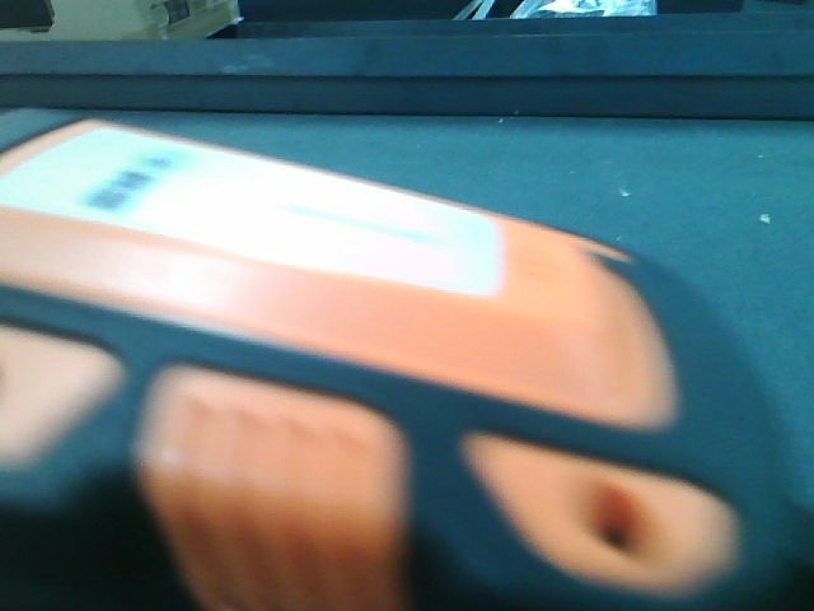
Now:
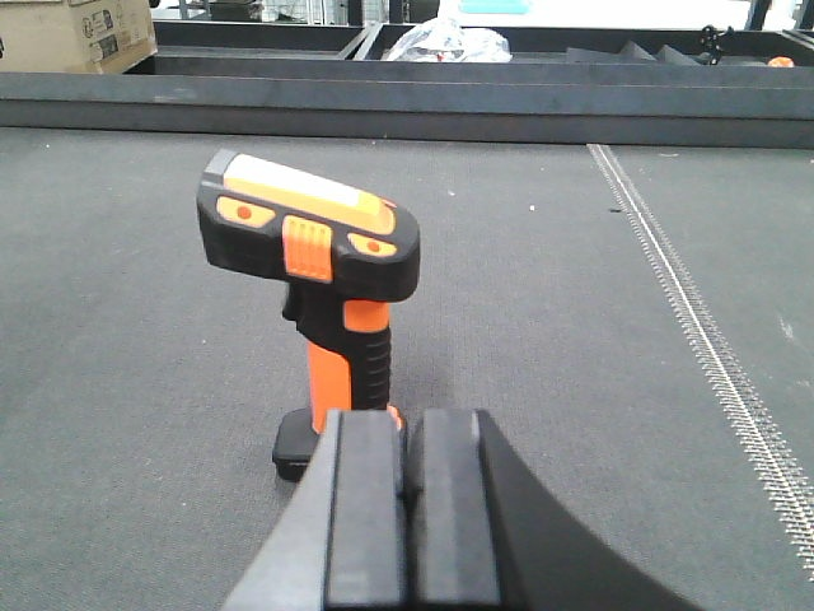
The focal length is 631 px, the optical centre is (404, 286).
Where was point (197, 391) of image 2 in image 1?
hidden
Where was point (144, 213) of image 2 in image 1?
hidden
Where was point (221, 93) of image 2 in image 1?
[304, 60]
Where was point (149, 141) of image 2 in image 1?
[215, 124]
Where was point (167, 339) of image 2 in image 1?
hidden
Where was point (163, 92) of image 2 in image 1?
[232, 60]
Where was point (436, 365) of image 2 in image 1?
hidden
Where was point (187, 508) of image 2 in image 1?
out of view
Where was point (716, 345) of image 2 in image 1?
out of view
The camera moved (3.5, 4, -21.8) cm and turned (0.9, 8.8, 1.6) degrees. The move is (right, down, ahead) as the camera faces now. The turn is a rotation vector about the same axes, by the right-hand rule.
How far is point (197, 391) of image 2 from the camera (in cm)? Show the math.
In image 1: hidden, so can't triangulate
Depth ≈ 43.0 cm
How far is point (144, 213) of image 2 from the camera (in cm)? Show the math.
In image 1: hidden, so can't triangulate
Depth ≈ 67.6 cm
